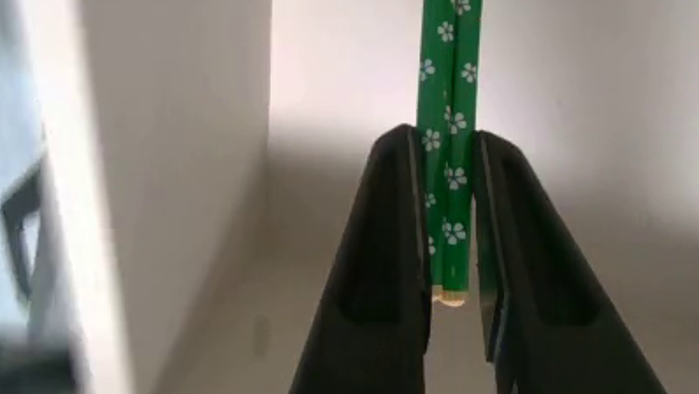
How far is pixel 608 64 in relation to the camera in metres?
0.265

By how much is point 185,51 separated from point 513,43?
0.502 feet

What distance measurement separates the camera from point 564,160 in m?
0.292

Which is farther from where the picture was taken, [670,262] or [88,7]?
[670,262]

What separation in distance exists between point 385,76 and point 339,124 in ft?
0.124

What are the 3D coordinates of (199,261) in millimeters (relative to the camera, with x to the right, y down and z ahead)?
(-68, 29, 273)

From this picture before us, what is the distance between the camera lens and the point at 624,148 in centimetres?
28.1

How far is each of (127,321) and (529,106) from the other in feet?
0.675

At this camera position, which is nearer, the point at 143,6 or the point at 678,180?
the point at 143,6

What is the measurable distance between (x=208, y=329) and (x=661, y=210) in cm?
23.9

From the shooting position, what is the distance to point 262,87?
30.4 centimetres

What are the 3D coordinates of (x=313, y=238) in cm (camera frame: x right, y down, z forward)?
(-2.0, 2.4, 34.7)

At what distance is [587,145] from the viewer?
0.938 ft

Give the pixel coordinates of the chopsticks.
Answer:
[450,111]

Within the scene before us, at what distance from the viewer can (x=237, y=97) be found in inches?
10.98

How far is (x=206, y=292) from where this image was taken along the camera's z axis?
0.283 m

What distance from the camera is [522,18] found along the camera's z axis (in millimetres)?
266
